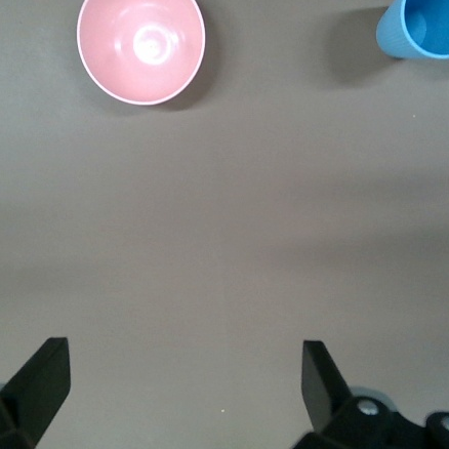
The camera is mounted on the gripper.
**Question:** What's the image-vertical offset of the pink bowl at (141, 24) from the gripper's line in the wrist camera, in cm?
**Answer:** 22.9 up

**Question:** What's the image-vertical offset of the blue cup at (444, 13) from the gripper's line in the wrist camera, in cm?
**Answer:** 22.6 up

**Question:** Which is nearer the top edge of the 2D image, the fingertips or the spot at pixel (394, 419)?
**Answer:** the fingertips

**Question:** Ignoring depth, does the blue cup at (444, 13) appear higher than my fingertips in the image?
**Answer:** yes

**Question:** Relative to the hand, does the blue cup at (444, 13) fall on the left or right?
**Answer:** right

